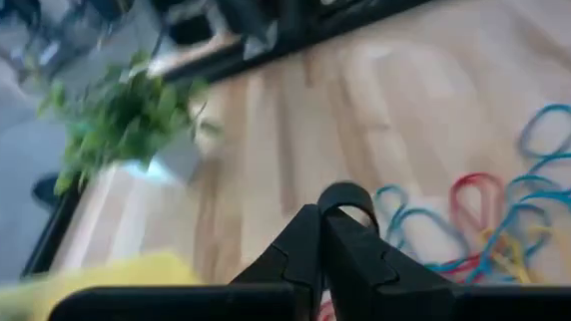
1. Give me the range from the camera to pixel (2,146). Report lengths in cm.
275.5
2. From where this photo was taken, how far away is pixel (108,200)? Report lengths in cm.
43.9
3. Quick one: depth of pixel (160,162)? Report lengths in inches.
13.7
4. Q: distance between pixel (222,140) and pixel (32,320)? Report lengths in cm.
28.8
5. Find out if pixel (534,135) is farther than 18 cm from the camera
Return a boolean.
true
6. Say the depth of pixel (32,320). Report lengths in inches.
13.9
